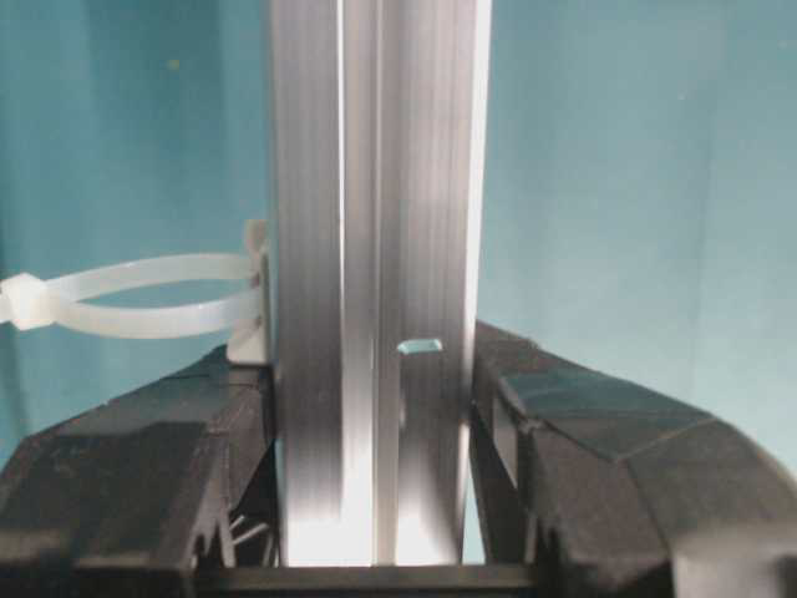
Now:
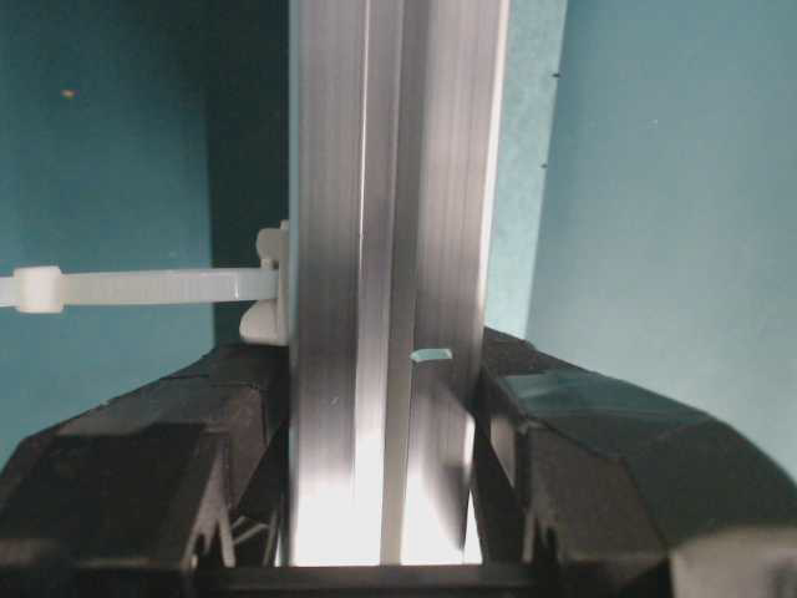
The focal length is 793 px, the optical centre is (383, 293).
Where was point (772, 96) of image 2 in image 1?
[527, 69]
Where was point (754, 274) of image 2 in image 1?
[531, 155]
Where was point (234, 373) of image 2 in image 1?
on the gripper
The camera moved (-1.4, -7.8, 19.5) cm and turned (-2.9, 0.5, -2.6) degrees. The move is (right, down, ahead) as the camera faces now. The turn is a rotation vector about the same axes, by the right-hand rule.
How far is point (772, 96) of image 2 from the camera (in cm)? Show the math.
In image 1: (527, 69)
Lens distortion: small
With the camera's turn undone = (527, 69) rotated by (2.9, -0.5, 2.6) degrees = (533, 32)
Parallax in x = 533 - 772 = -239 px
Pixels from centre = 533 - 383 = 150 px
Depth = (focal length * move right - pixels from centre * move ahead) / parallax = (793 * (-1.4) - 150 * 19.5) / (-239) = (-1110.2 - 2925) / (-239) = -4035.2 / (-239) = 16.9 cm
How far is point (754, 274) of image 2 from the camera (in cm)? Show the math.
In image 1: (531, 155)
Lens distortion: small
With the camera's turn undone = (531, 155) rotated by (2.9, -0.5, 2.6) degrees = (532, 120)
Parallax in x = 532 - 754 = -222 px
Pixels from centre = 532 - 383 = 149 px
Depth = (focal length * move right - pixels from centre * move ahead) / parallax = (793 * (-1.4) - 149 * 19.5) / (-222) = (-1110.2 - 2905.5) / (-222) = -4015.7 / (-222) = 18.1 cm
